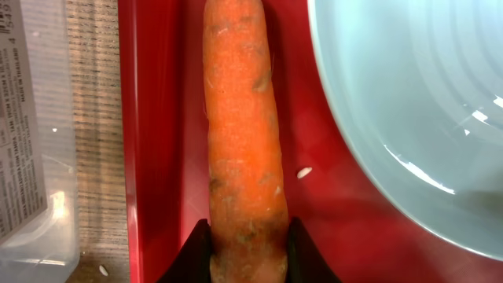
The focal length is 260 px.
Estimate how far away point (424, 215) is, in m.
0.084
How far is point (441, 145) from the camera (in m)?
0.092
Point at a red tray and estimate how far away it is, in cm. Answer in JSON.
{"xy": [376, 248], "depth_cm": 10.9}
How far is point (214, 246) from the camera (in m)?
0.078
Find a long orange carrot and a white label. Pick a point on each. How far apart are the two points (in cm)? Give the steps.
Long orange carrot: at (248, 212), depth ≈ 7.5 cm
White label: at (23, 197), depth ≈ 7.0 cm
Offset in the image plane ≈ 6.2 cm
Depth offset = 7.5 − 7.0 = 0.5 cm
Total distance = √(offset in the image plane² + depth offset²) = √(6.2² + 0.5²) = 6.2 cm
